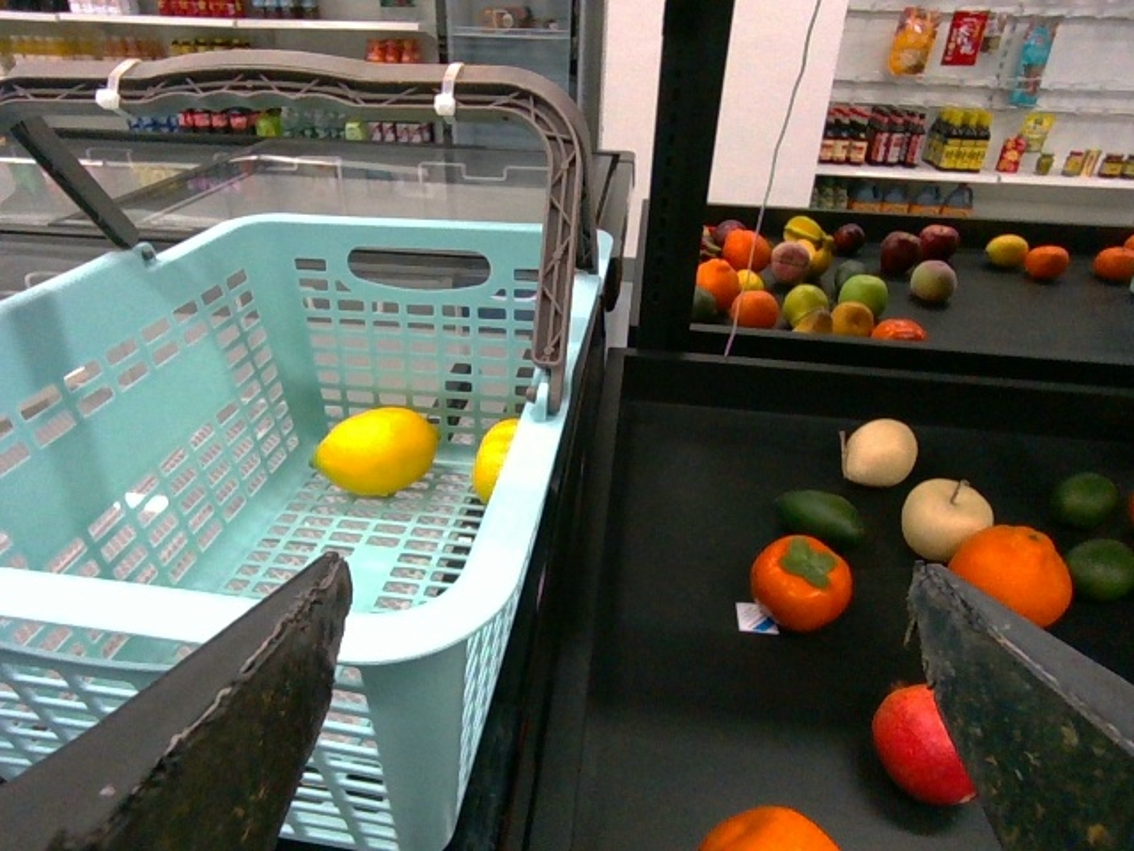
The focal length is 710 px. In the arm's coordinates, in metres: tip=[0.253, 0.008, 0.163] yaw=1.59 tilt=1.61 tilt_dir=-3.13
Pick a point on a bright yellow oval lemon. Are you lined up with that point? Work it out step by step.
Bright yellow oval lemon: pixel (376, 451)
Going straight down, the gripper lands: below the picture
Error right in the picture ≈ -0.133 m
Error up in the picture ≈ 0.354 m
Picture right, in the arm's axes = (cos(yaw), sin(yaw)) = (cos(1.59), sin(1.59)) = (-0.019, 1.000)
Picture up, in the arm's axes = (-sin(yaw), cos(yaw)) = (-1.000, -0.019)
Move = error right × picture right + error up × picture up = -0.133 × (-0.019, 1.000) + 0.354 × (-1.000, -0.019) = (-0.351, -0.140) m
Target = tip + move = (0.253, 0.008) + (-0.351, -0.140) = (-0.098, -0.132) m
Length of the move = √((-0.351)² + (-0.140)²) = 0.378 m
Lined up (within 0.02 m)? 0.378 ≥ 0.02, so no
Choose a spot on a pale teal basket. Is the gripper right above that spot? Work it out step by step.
Pale teal basket: pixel (108, 601)
Going straight down, the gripper lands: below the picture
Error right in the picture ≈ -0.129 m
Error up in the picture ≈ 0.065 m
Picture right, in the arm's axes = (cos(yaw), sin(yaw)) = (cos(1.59), sin(1.59)) = (-0.019, 1.000)
Picture up, in the arm's axes = (-sin(yaw), cos(yaw)) = (-1.000, -0.019)
Move = error right × picture right + error up × picture up = -0.129 × (-0.019, 1.000) + 0.065 × (-1.000, -0.019) = (-0.063, -0.130) m
Target = tip + move = (0.253, 0.008) + (-0.063, -0.130) = (0.190, -0.122) m
Length of the move = √((-0.063)² + (-0.130)²) = 0.144 m
Lined up (within 0.02 m)? 0.144 ≥ 0.02, so no
